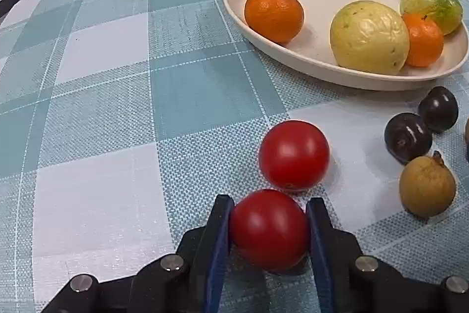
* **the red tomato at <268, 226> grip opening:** 26 mm.
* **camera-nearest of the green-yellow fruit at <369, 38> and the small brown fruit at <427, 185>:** The small brown fruit.
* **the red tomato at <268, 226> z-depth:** 99 mm.
